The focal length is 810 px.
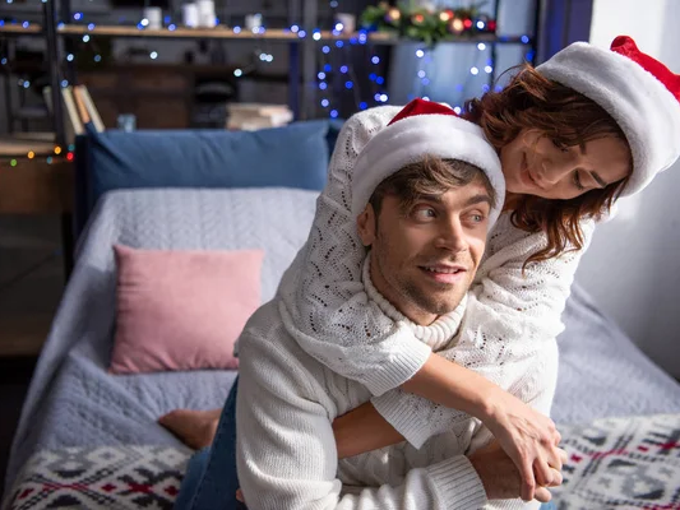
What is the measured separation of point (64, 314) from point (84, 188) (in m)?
0.63

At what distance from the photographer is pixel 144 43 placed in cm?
470

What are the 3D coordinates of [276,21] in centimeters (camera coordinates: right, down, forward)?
(-42, -153, 527)

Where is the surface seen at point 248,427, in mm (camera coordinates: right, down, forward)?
(-121, 228, 1065)

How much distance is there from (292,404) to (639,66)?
610 millimetres

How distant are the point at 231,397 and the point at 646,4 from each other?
2.07 metres

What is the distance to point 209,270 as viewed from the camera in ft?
7.10

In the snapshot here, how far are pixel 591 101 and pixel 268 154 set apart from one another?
1.74 meters

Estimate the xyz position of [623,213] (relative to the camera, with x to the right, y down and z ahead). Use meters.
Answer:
(0.98, -0.14, 2.77)

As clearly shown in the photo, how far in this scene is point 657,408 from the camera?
76.2 inches

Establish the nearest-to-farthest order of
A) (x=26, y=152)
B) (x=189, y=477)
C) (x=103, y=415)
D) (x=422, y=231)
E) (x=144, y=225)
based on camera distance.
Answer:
(x=422, y=231)
(x=189, y=477)
(x=103, y=415)
(x=144, y=225)
(x=26, y=152)

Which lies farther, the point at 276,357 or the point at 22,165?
the point at 22,165

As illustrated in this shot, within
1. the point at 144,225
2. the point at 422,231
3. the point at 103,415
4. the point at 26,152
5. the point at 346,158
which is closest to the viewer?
the point at 422,231

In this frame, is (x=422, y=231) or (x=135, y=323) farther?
(x=135, y=323)

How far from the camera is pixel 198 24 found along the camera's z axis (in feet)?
10.1

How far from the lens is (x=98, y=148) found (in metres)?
2.55

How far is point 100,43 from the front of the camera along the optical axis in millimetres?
4028

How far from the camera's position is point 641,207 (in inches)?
109

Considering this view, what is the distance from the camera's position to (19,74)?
3322 mm

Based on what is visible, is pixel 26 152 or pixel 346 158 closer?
pixel 346 158

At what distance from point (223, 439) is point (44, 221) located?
354 centimetres

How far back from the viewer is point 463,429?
1170 mm

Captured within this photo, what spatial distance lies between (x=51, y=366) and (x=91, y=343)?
0.12 m
